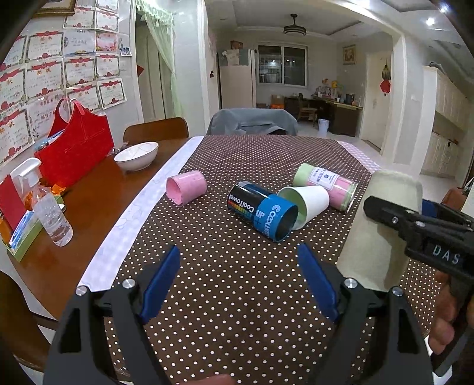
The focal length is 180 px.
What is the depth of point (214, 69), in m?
2.578
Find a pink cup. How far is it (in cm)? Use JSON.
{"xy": [185, 187], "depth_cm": 34.7}
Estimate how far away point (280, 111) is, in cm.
93.8
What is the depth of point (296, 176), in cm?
37.3
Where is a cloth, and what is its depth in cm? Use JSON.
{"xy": [231, 120], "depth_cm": 96.2}
